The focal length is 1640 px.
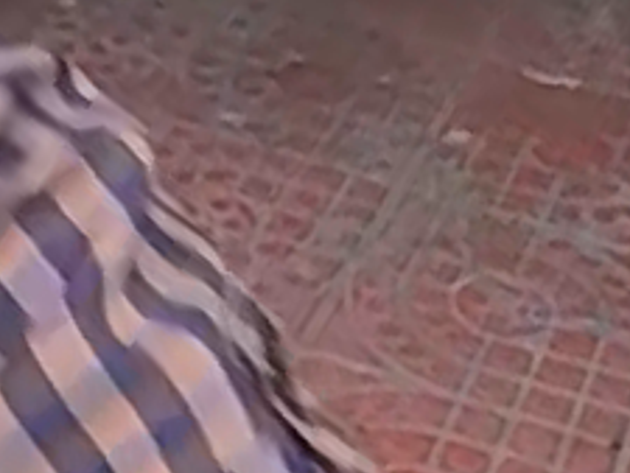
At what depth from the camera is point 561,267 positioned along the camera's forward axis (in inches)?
52.77

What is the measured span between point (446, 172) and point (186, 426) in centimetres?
114.3

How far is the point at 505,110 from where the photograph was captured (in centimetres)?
159.0

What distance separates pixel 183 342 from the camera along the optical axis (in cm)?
29.8

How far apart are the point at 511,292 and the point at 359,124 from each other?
26.4cm

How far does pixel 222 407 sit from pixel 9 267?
47mm

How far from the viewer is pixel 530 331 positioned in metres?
1.25

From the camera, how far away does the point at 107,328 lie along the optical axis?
296 mm

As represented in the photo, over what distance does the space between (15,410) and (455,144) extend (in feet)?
3.89

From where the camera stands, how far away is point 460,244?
1.35 meters

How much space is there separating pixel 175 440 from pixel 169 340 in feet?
0.06

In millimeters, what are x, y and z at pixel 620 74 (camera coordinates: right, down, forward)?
(295, -157, 1579)

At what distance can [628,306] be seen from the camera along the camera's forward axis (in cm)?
129.4

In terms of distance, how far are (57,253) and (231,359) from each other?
37 millimetres

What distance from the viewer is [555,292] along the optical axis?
1.31 m

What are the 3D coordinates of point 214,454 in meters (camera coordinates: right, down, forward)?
(-0.018, 0.039, 0.292)

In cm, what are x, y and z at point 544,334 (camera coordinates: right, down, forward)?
(17.6, 7.5, 125.3)

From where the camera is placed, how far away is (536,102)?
1560 mm
